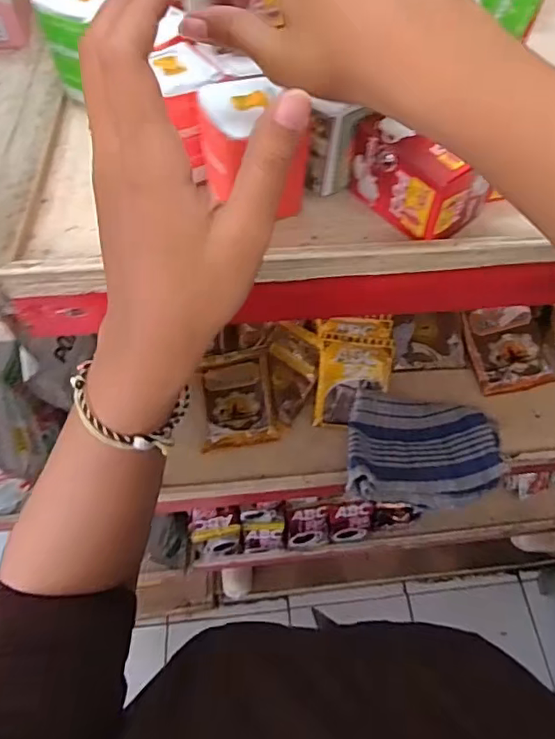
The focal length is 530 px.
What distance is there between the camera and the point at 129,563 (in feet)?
1.187

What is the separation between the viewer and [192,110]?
28.6cm

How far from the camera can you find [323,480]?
2.185 ft

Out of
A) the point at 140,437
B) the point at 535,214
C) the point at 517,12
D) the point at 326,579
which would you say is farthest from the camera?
the point at 326,579

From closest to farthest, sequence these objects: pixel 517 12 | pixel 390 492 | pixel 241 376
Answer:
1. pixel 517 12
2. pixel 390 492
3. pixel 241 376

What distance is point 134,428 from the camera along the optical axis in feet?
0.845

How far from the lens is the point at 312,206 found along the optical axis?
1.121 feet

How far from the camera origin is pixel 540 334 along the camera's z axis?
754 mm

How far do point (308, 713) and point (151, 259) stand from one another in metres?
0.231

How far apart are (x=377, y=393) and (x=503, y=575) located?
1.061m

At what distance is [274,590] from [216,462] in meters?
0.855

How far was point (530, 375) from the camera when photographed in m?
0.721

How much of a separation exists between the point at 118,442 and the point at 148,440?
0.046 feet

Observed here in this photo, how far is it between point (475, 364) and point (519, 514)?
0.457 m

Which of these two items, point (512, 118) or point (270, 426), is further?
point (270, 426)

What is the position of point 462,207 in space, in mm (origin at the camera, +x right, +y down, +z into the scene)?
(112, -98, 307)

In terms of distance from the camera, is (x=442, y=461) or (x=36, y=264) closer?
(x=36, y=264)

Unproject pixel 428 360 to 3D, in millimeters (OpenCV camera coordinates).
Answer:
(211, -16, 735)

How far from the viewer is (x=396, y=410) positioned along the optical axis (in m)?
0.683

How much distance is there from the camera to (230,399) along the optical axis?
698mm

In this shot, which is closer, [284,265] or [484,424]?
[284,265]

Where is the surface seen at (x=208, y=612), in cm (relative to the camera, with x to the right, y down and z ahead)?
(-16.1, 57.5, 141.3)

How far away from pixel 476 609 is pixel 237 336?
1151 millimetres
